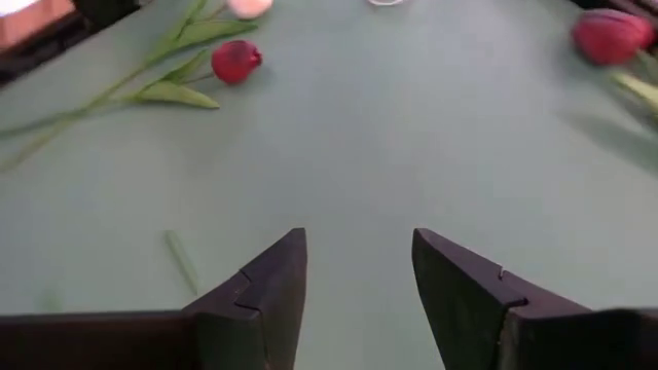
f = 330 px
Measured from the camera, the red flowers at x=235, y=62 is 30.1cm away.
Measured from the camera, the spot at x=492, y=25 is 28.2cm away.
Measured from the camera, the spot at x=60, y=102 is 35.5cm away.
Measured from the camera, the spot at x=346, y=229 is 24.2cm away.
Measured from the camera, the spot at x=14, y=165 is 34.1cm away.
